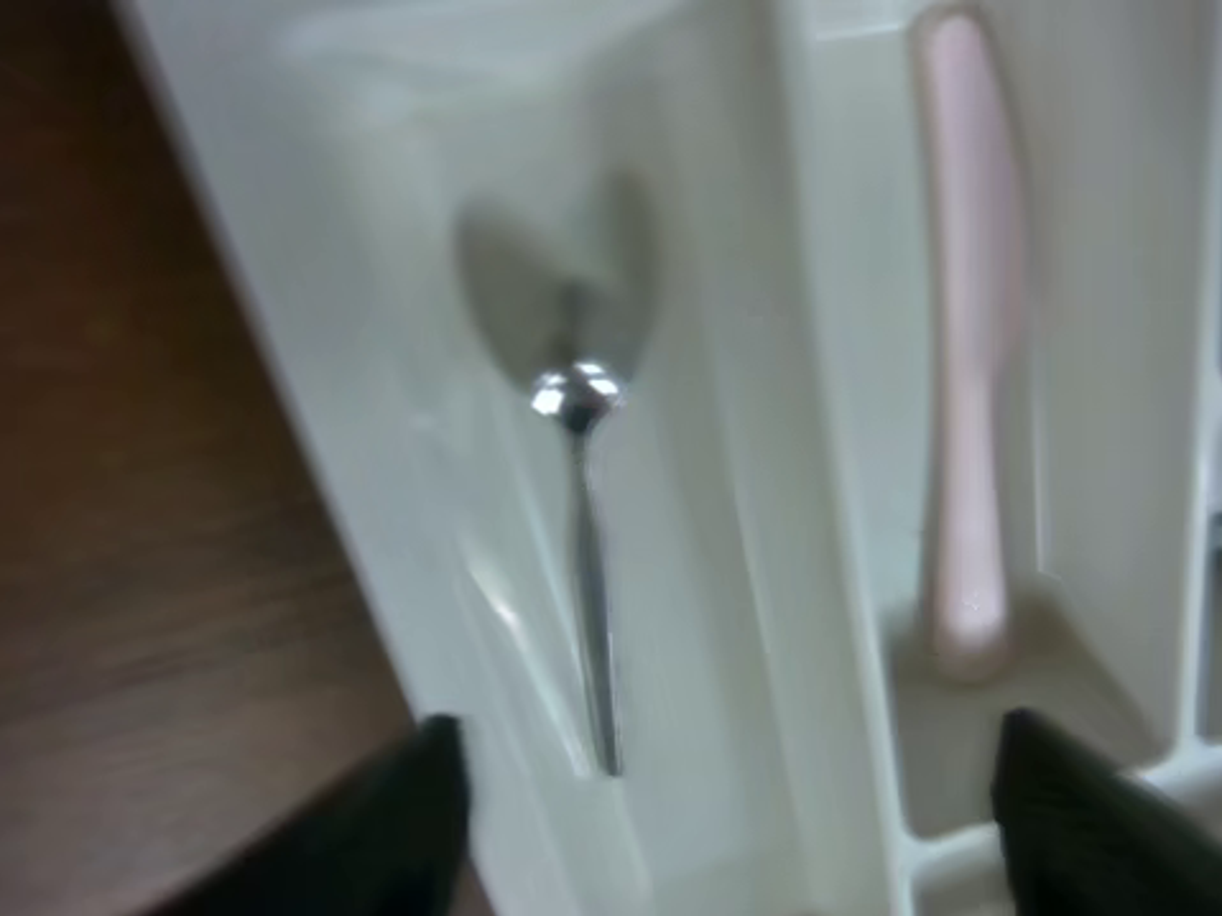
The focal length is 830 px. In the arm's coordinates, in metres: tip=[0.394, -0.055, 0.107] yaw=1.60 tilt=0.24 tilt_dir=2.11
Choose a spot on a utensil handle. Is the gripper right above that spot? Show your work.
Utensil handle: pixel (590, 547)
Where the gripper would land: (635, 446)
Error right in the image: about -0.012 m
Error up in the image: about -0.027 m
Image right, in the arm's axes = (cos(yaw), sin(yaw)) = (cos(1.60), sin(1.60)) = (-0.029, 1.000)
Image up, in the arm's axes = (-sin(yaw), cos(yaw)) = (-1.000, -0.029)
Move = error right * image right + error up * image up = -0.012 * (-0.029, 1.000) + (-0.027) * (-1.000, -0.029) = (0.027, -0.011) m
Goal = tip + move = (0.394, -0.055) + (0.027, -0.011) = (0.421, -0.066) m
Length of the move = sqrt(0.027^2 + (-0.011)^2) = 0.029 m
Lined up (within 0.02 m)? 0.029 >= 0.02, so no
